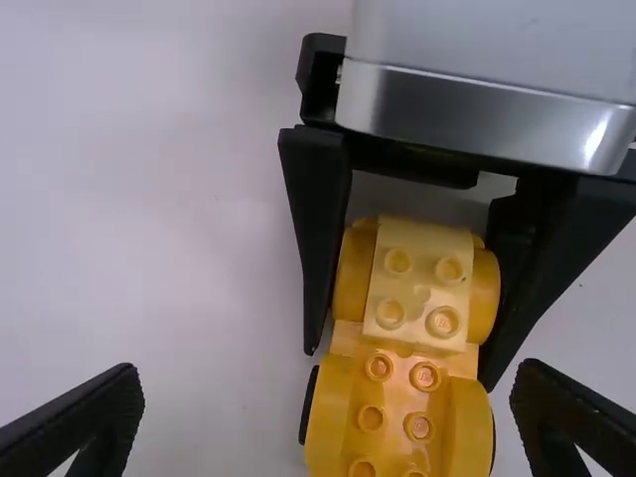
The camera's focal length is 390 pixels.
- Estimate how far from the lens the spot at column 438, row 448 is. (Unit: cm)
- 11.9 cm
- Which is at less depth: the spot at column 308, row 114 or the spot at column 154, row 40?
- the spot at column 308, row 114
- If you measured from the camera, how much farther would the spot at column 223, row 31 be than the spot at column 443, row 258 in cm?
- 10.1 cm
